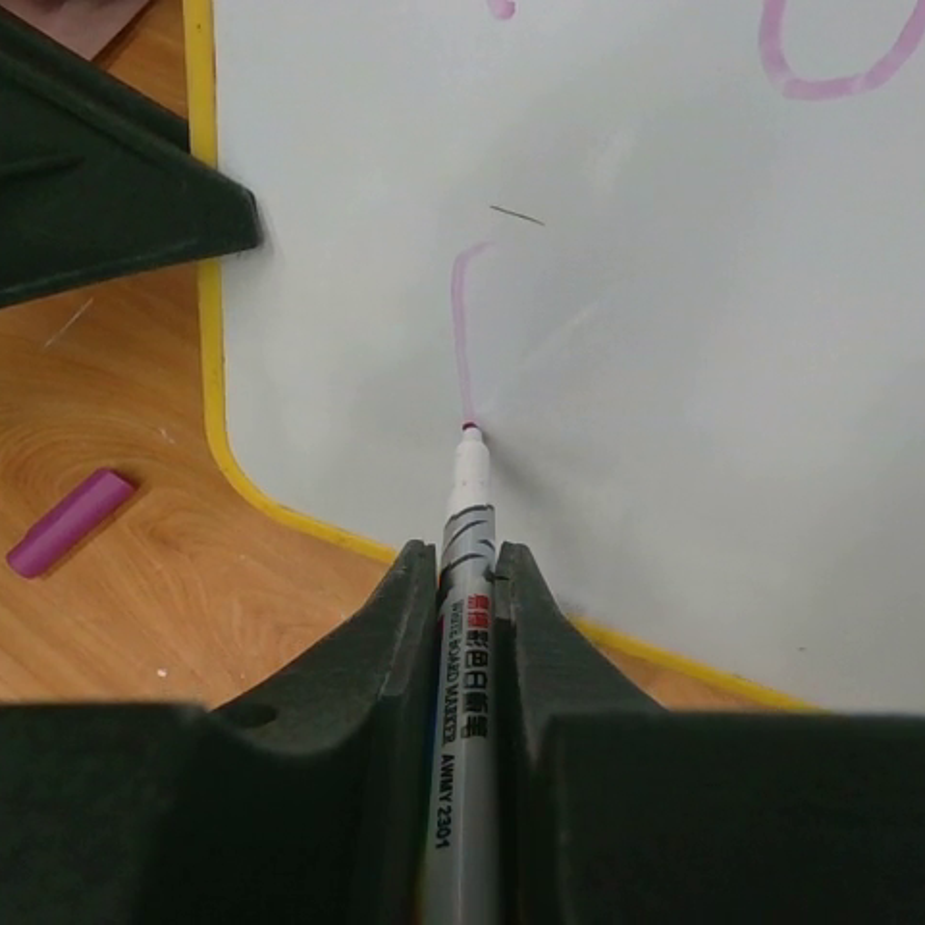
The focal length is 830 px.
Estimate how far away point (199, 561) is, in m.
0.258
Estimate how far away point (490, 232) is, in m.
0.160
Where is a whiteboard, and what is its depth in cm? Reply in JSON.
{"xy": [897, 290], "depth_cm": 14.6}
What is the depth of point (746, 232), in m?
0.148
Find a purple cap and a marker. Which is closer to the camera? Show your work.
Purple cap: pixel (103, 492), depth ≈ 25.6 cm
Marker: pixel (471, 742), depth ≈ 9.5 cm
Depths: 9.5 < 25.6
Closer to the camera: marker
